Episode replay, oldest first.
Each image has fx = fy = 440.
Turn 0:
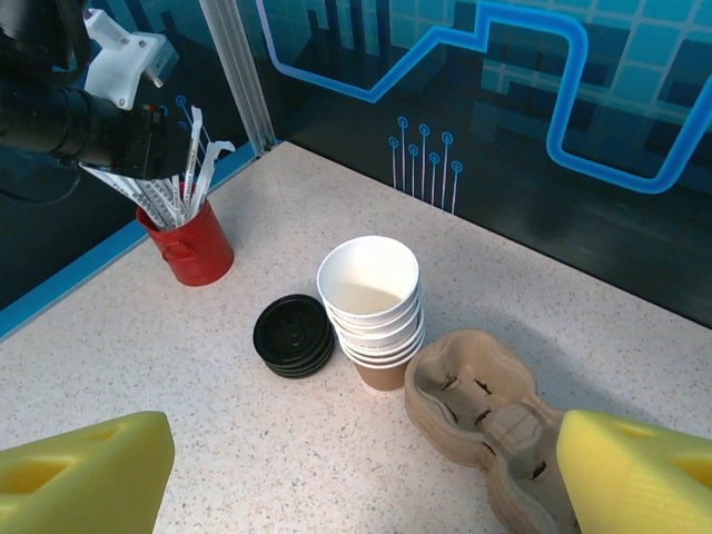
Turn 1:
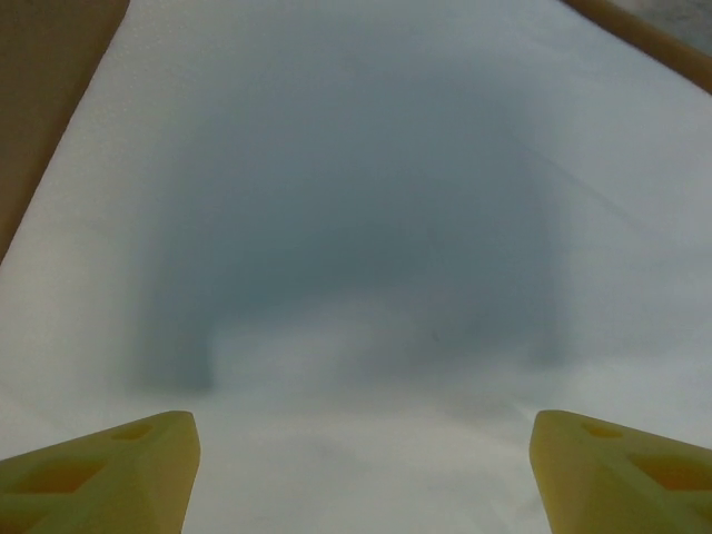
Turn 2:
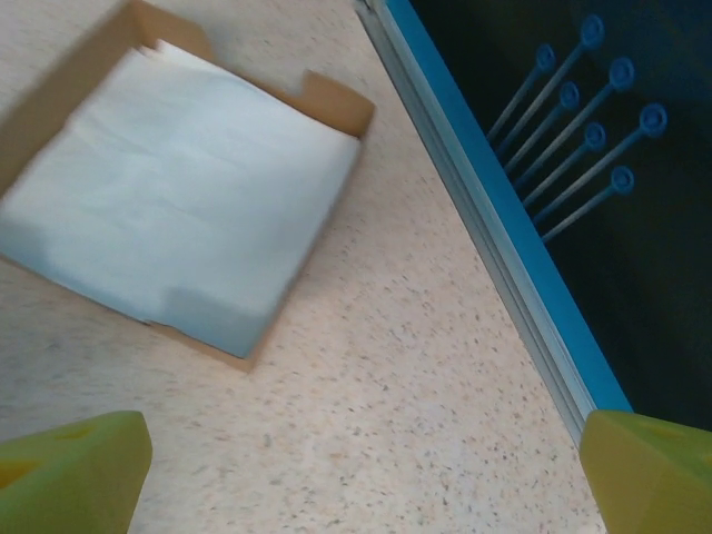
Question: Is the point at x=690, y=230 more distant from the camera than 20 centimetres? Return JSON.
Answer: {"estimate": true}

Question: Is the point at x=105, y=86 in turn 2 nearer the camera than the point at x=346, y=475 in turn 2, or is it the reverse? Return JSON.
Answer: {"estimate": "point at x=346, y=475 in turn 2"}

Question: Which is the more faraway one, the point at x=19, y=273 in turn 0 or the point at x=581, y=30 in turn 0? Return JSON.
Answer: {"estimate": "point at x=19, y=273 in turn 0"}

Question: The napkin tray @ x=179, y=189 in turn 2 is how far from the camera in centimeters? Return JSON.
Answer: {"estimate_cm": 31.1}

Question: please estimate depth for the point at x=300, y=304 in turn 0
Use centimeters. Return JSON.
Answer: {"estimate_cm": 51.4}

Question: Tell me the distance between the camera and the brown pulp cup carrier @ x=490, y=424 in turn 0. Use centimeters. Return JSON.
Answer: {"estimate_cm": 37.2}

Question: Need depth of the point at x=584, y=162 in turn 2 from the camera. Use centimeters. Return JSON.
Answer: {"estimate_cm": 31.9}

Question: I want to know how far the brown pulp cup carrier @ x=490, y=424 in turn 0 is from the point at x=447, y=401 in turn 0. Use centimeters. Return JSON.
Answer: {"estimate_cm": 6.1}

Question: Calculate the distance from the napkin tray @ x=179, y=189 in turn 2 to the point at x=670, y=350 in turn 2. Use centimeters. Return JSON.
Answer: {"estimate_cm": 36.0}

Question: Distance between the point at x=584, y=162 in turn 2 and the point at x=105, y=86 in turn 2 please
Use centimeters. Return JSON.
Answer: {"estimate_cm": 36.6}

